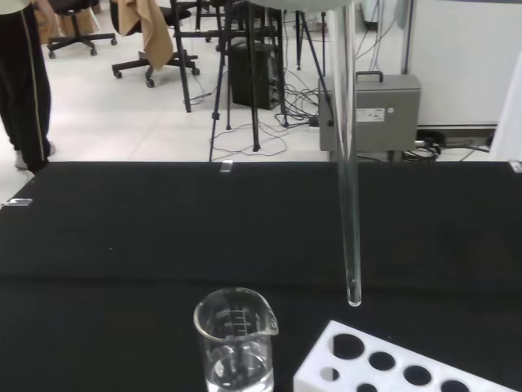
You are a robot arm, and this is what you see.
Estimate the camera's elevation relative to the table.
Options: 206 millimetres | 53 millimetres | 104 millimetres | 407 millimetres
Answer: 407 millimetres
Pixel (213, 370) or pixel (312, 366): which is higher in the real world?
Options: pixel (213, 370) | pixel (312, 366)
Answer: pixel (312, 366)
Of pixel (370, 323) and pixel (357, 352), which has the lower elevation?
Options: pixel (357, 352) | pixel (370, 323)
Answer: pixel (370, 323)
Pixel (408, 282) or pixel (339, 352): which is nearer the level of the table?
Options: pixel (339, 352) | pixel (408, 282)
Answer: pixel (408, 282)
